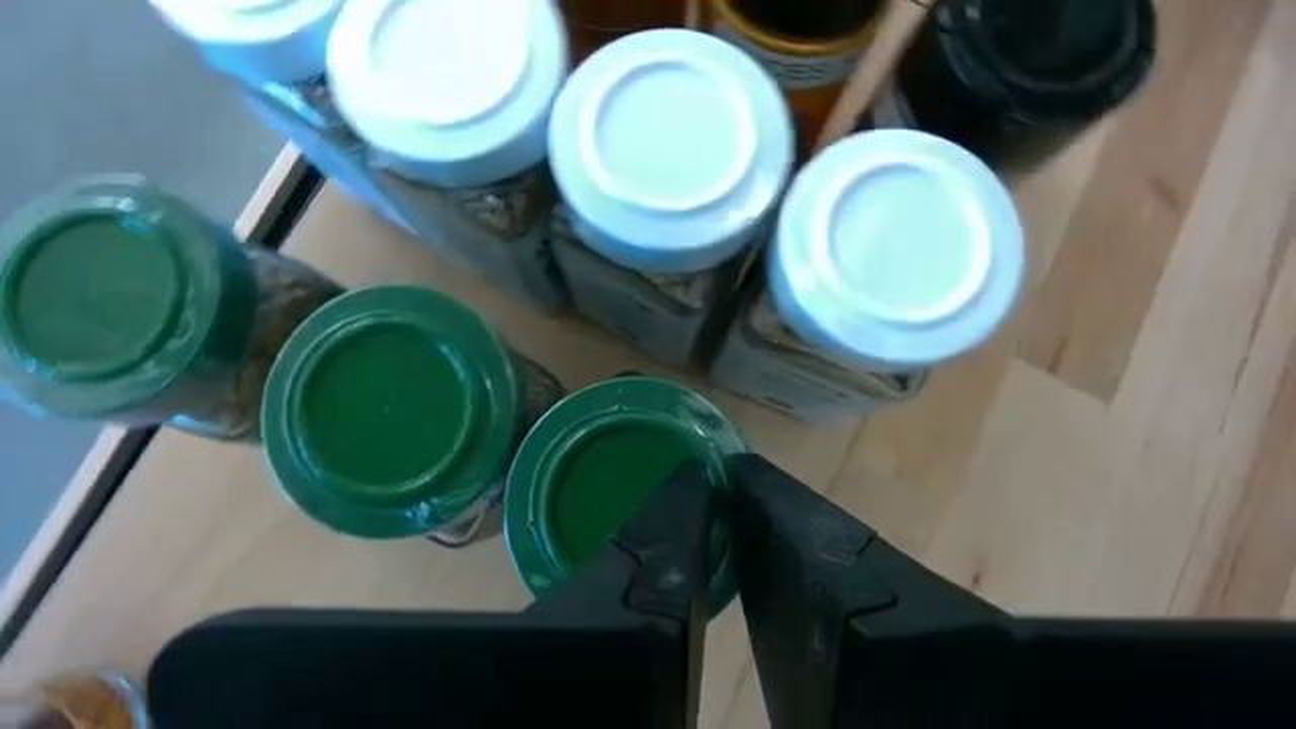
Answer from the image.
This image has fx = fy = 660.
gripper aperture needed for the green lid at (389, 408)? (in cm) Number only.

4.3

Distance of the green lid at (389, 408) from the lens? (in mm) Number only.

110

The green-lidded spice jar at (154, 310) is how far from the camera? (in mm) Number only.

113

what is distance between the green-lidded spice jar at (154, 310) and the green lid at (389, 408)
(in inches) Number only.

1.8

